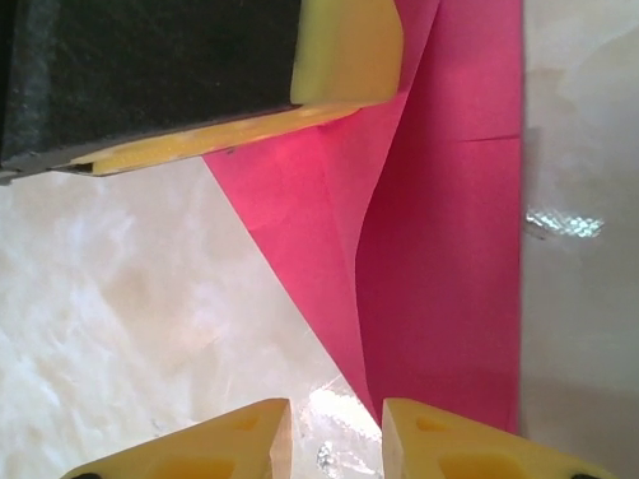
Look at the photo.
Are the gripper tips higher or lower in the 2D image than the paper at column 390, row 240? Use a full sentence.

The gripper tips are lower in the 2D image.

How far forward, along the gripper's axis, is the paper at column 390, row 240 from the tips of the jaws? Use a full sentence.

To be level with the paper at column 390, row 240, the gripper must still advance 39 millimeters.

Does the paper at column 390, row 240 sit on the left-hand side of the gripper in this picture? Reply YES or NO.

NO

